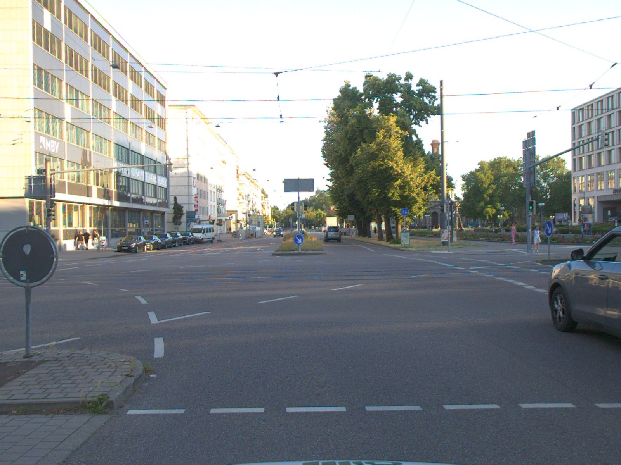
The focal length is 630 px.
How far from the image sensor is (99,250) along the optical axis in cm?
5538

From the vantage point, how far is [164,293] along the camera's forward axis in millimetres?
15068

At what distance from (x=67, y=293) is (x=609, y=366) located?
41.1 feet

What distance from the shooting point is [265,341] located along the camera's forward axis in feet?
28.8

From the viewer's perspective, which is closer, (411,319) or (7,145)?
(411,319)

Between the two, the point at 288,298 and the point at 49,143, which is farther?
the point at 49,143

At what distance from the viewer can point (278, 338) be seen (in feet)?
29.4

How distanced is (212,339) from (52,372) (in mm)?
2741

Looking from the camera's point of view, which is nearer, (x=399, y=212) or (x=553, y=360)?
(x=553, y=360)

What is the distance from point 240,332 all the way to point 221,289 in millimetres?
6232

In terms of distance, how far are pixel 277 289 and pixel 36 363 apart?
866 cm

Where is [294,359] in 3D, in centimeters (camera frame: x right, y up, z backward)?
(-19, -148, -764)

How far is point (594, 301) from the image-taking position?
8575 millimetres

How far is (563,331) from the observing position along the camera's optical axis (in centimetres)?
951

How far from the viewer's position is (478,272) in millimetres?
19504

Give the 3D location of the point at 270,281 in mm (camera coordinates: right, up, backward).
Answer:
(-1144, -1350, -18009)

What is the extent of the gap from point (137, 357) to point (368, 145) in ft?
187

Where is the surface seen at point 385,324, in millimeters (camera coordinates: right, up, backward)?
(1213, -1429, -10144)

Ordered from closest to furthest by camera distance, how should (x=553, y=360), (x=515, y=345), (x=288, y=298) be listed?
(x=553, y=360) → (x=515, y=345) → (x=288, y=298)

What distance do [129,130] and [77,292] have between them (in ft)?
208

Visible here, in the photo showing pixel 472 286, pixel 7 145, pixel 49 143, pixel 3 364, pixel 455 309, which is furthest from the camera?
pixel 49 143

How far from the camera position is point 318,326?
10.0 meters

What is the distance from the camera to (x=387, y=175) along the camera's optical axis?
55.5m
